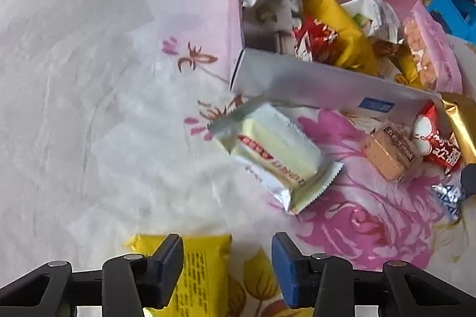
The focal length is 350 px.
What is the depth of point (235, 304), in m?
0.19
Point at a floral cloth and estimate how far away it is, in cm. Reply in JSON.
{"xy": [45, 115], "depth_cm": 23.0}
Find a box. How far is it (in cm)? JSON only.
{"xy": [305, 78], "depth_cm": 25.5}
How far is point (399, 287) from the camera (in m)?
0.08
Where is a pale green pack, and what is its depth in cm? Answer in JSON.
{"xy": [277, 157], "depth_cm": 23.7}
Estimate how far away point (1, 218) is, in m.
0.19
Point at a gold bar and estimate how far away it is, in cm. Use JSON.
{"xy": [470, 134], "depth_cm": 18.2}
